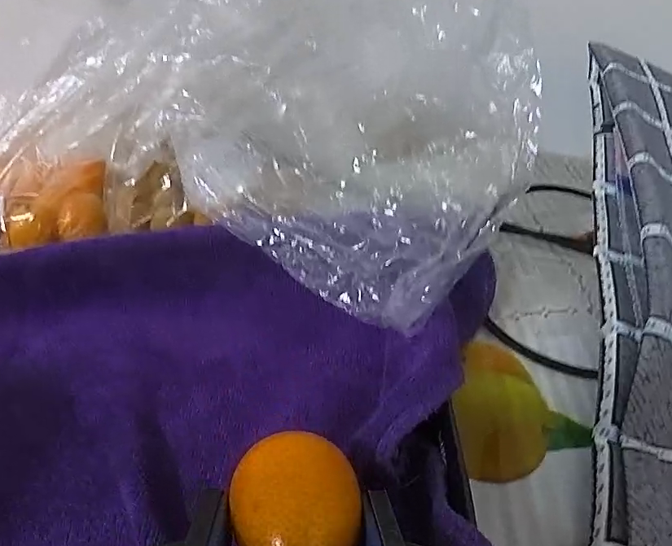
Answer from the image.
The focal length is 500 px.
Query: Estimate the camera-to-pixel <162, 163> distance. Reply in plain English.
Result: Somewhere near 10.3in.
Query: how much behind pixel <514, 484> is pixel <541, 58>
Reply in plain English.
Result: Around 7.3in deeper.
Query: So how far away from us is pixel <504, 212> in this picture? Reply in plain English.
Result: 6.5in, roughly.
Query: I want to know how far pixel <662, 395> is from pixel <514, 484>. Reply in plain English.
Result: It comes to 2.4in.
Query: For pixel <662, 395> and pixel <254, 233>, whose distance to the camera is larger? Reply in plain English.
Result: Farther: pixel <254, 233>
